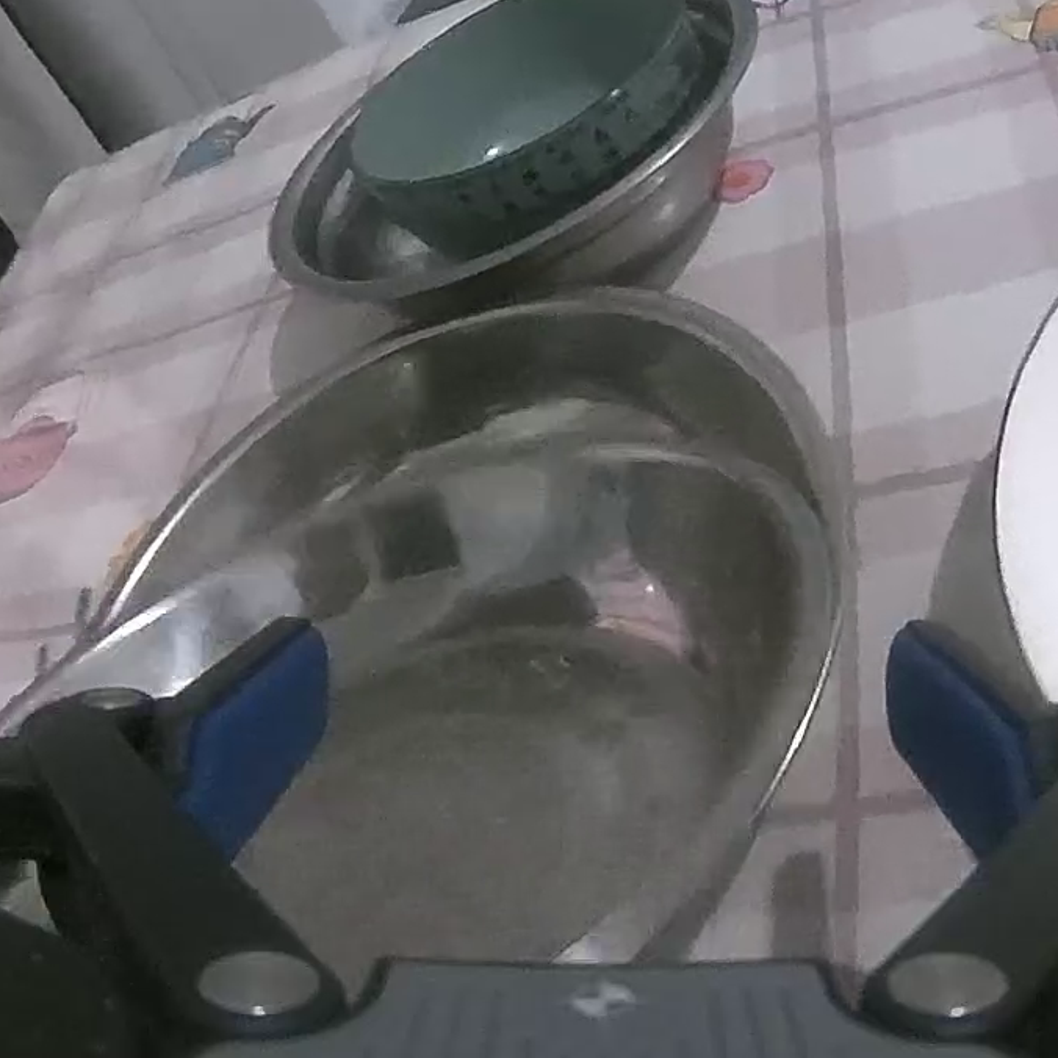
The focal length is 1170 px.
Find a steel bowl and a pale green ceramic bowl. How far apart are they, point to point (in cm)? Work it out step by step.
Steel bowl: at (337, 241), depth ≈ 36.9 cm
Pale green ceramic bowl: at (459, 107), depth ≈ 38.4 cm
Difference in the image plane ≈ 6.0 cm
Depth difference = 38.4 − 36.9 = 1.5 cm
Distance = √(difference in the image plane² + depth difference²) = √(6.0² + 1.5²) = 6.2 cm
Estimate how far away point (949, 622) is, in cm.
21.9
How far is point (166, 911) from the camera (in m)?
0.061
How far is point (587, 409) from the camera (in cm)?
27.8
